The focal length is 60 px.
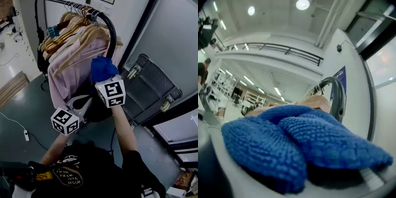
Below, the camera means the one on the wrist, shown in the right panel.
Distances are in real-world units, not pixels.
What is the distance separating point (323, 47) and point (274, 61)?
2.624m

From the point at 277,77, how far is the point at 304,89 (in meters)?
1.434

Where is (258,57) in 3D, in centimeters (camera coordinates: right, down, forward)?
(-129.7, -136.9, 151.3)

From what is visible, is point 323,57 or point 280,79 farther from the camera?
point 280,79

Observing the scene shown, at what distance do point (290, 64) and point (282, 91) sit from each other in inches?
83.31

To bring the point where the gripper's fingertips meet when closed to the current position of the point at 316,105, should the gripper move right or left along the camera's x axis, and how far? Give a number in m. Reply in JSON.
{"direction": "right", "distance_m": 0.065}

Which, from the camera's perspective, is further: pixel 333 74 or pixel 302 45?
pixel 302 45

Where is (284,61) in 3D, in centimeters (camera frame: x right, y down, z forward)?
(-38.0, -111.8, 154.1)

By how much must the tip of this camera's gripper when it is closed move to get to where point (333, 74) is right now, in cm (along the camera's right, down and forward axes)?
(65.4, -48.3, 78.5)

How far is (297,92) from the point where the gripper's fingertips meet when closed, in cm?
348.7

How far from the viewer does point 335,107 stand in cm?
9.8

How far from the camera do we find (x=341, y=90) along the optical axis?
106 mm

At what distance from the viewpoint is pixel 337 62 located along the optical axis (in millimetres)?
837

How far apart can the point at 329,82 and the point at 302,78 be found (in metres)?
1.521

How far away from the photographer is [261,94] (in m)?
6.029

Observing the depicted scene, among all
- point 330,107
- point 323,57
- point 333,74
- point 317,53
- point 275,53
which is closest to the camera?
point 330,107

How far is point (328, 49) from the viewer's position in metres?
1.618

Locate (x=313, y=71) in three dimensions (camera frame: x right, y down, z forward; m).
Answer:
(0.457, -0.795, 1.546)

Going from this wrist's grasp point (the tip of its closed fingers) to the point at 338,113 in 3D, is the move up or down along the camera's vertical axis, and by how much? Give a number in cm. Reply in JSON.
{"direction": "up", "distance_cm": 2.1}

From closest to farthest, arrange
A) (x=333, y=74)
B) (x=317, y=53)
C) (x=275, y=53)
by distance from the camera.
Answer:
(x=333, y=74)
(x=275, y=53)
(x=317, y=53)

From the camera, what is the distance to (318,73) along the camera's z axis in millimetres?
1531

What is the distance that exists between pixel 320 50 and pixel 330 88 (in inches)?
107.27

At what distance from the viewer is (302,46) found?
226.0 cm

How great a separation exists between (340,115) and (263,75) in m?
3.597

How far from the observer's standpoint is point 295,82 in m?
2.601

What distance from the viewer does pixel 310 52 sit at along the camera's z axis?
2179mm

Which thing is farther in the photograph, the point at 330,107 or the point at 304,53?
the point at 304,53
